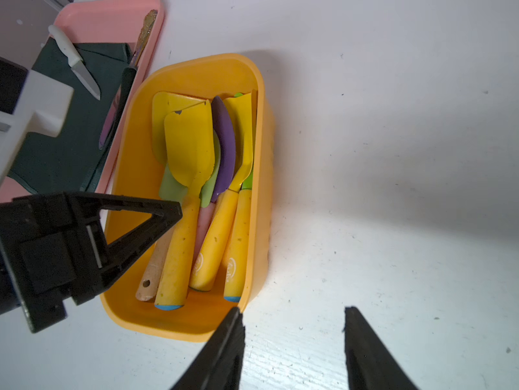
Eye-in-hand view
<question>What lateral and vertical jog brings the TCP onto the line toward the yellow shovel located at 188,145 in centimetres? Number only. Use signs: + is right and up.</question>
<answer>-11.3, +2.5</answer>
<question>Teleop check — nudging the hand 30 cm forward, would it still be short of the yellow shovel located at 188,145? (Y/N)</question>
<answer>N</answer>
<question>Lateral shift needed to align the end effector with the wooden handle located at 153,270 in centimetres? Number only. Positive means right.</question>
<answer>-14.1</answer>
<question>After going 20 cm forward, am I still short of the wooden handle located at 153,270? (Y/N)</question>
<answer>N</answer>
